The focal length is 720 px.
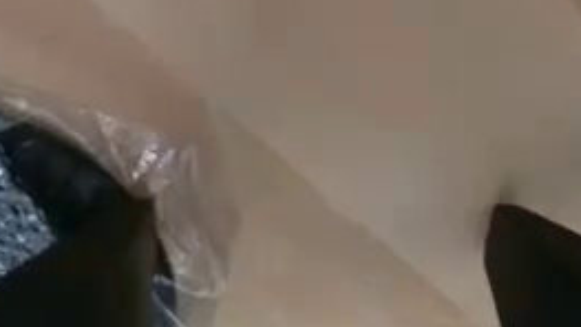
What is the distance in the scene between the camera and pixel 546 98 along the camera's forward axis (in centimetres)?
10.2

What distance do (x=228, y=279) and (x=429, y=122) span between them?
4.2cm

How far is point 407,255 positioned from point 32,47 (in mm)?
65

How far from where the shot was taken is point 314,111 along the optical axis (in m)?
0.103

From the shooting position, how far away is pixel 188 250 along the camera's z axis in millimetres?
115

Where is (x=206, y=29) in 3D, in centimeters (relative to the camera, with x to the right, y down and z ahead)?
(-1.1, -1.8, 9.6)

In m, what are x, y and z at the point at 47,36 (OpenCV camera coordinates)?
(-0.034, -0.018, 0.096)

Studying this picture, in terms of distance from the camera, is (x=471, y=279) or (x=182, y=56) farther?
(x=471, y=279)

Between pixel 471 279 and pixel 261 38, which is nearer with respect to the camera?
pixel 261 38

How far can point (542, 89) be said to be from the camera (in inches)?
3.99

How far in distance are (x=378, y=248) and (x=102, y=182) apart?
0.044m

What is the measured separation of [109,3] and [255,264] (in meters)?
0.048

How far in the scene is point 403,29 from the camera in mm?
97

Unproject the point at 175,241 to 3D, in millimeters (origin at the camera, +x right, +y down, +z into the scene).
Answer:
(-18, 12, 115)

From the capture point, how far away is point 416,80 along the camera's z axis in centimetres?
10.0

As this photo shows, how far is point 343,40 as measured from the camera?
97 mm

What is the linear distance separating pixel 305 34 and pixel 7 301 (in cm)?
5.0

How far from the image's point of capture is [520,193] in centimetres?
11.0

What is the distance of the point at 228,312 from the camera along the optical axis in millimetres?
122
